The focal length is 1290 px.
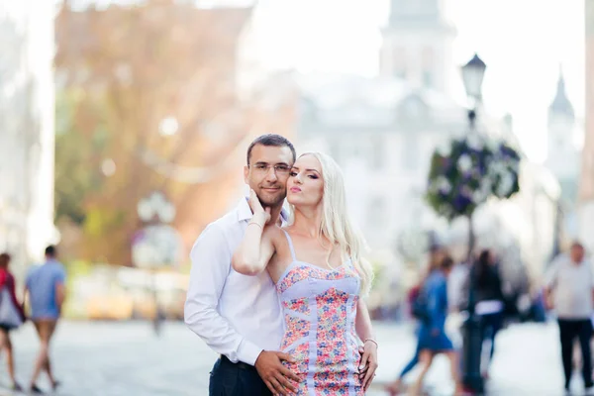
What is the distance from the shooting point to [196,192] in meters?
41.3

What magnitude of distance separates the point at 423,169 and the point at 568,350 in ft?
201

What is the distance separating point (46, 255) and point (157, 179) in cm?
2655

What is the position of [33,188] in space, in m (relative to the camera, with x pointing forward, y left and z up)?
(30.50, 6.22, 0.22)

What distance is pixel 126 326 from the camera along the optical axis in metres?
37.2

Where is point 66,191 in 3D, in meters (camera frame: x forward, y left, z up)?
(48.41, 8.61, 0.24)

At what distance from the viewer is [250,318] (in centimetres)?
482

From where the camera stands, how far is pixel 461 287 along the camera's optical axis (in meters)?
15.2

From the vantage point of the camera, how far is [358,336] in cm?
506

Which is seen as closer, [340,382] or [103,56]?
[340,382]

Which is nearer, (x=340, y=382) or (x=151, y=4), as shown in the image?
(x=340, y=382)

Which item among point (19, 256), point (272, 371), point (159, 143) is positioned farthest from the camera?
point (159, 143)

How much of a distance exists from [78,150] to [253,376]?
140ft

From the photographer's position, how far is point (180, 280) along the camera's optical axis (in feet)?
142

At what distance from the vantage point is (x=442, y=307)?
13.4 meters

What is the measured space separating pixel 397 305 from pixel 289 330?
4302 cm

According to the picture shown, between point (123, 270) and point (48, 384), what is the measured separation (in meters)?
26.2

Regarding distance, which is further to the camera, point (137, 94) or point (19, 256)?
point (137, 94)

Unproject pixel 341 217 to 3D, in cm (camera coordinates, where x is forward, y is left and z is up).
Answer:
(477, -16, -7)

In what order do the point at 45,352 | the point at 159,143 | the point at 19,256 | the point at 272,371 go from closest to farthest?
the point at 272,371 < the point at 45,352 < the point at 19,256 < the point at 159,143

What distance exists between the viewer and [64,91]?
160 ft

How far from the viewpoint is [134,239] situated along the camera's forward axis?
40.9 m

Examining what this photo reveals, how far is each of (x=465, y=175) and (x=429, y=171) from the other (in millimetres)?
620
